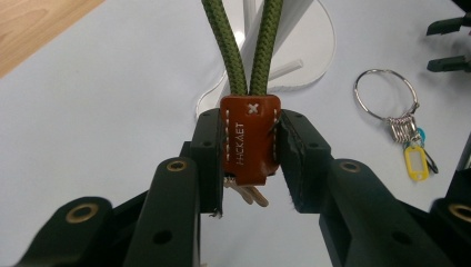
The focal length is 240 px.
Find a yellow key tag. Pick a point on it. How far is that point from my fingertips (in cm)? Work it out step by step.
Where the fingertips would meet: pixel (246, 123), depth ≈ 10.8 cm
Yellow key tag: pixel (414, 152), depth ≈ 32.6 cm
Ahead = object depth − fingertip depth = 32.6 − 10.8 = 21.8 cm
Right of the fingertips ≈ 23.9 cm
Down from the fingertips ≈ 3.1 cm
Straight-line distance = √(ahead² + right² + down²) = √(21.8² + 23.9² + 3.1²) = 32.5 cm
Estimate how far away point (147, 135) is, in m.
0.259
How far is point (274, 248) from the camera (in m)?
0.267
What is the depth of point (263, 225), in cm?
26.9
